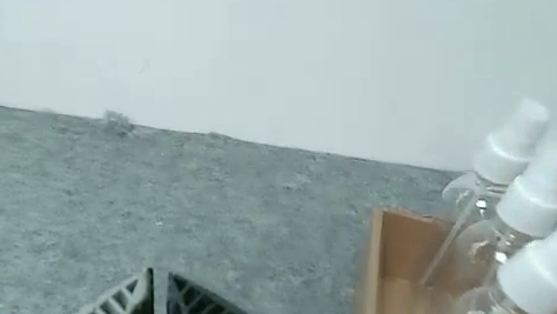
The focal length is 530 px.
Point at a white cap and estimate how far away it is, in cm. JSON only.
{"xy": [507, 152], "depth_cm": 25.6}
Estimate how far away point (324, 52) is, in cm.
46.8
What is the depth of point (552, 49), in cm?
41.7
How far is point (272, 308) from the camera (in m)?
0.31
